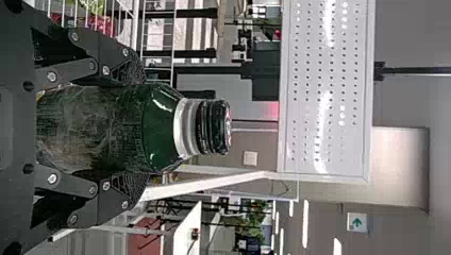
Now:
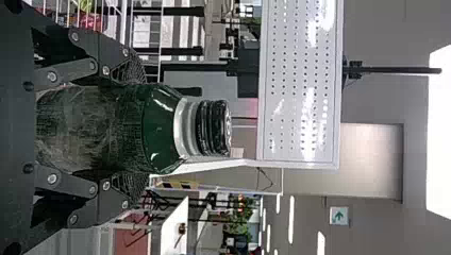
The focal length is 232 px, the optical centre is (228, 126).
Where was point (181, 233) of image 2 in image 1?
[194, 238]
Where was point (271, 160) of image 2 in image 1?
[294, 173]
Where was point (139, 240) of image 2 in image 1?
[152, 243]
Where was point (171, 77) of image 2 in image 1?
[184, 80]
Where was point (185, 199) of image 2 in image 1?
[198, 204]
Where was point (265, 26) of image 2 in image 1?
[287, 26]
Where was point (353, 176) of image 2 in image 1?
[373, 183]
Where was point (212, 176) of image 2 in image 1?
hidden
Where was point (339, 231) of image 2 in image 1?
[358, 238]
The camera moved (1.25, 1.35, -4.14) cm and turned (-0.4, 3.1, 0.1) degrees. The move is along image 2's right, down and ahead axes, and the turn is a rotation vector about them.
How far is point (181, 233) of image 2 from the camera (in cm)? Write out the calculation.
In image 1: (194, 238)
Lens distortion: small
Without the rotation = (194, 238) rotated by (0.4, -3.1, -0.1) degrees = (181, 237)
Shift in y = 237 − 233 = 4 px, too small to triangulate
Estimated depth ≈ 165.4 cm
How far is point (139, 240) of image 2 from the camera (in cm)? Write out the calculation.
In image 1: (152, 243)
Lens distortion: small
Without the rotation = (152, 243) rotated by (0.4, -3.1, -0.1) degrees = (138, 243)
Shift in y = 243 − 240 = 3 px, too small to triangulate
Estimated depth ≈ 246.2 cm
